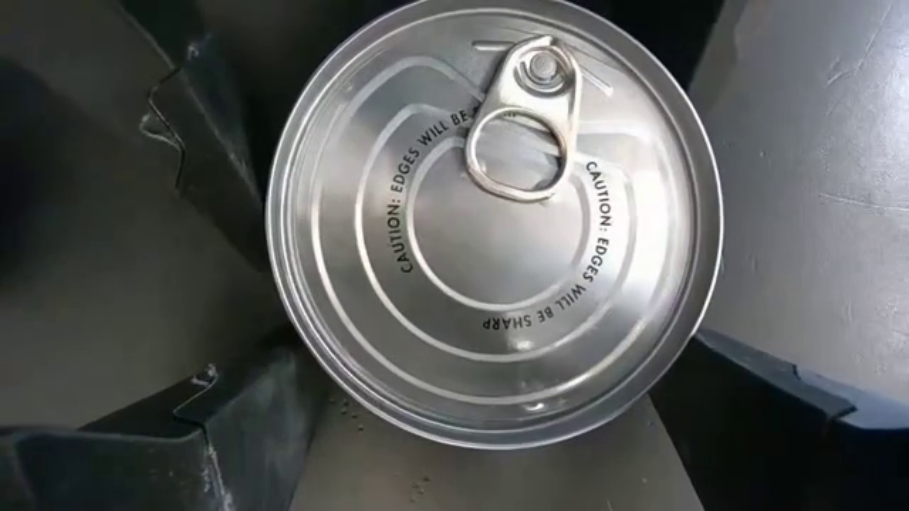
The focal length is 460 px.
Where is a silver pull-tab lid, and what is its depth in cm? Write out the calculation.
Location: (534, 90)
Edge pixels: (501, 196), (562, 45)
Span in pixels = sqrt((562 - 501)^2 + (196 - 45)^2) = 163 px
Real span: about 3.0 cm
Distance from the camera = focal length * real span / span in pixels = 460 * 3.0 / 163 = 8.5 cm
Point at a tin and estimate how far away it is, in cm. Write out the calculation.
Location: (493, 222)
Edge pixels: (267, 224), (722, 224)
Span in pixels = 722 - 267 = 455 px
Real span: about 8.3 cm
Distance from the camera = focal length * real span / span in pixels = 460 * 8.3 / 455 = 8.4 cm
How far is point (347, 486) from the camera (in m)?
0.11
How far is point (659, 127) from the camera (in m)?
0.09
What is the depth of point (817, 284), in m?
0.12
